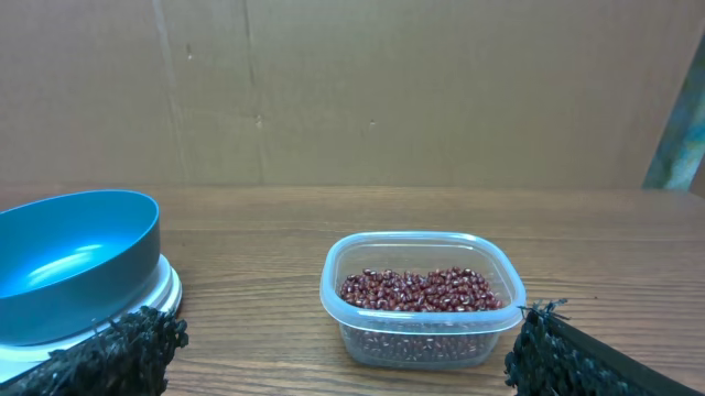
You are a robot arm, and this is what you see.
(1) how much distance between gripper fingers and the bowl near (79, 238)
No need to be exact.
Solution: The gap is 16 in.
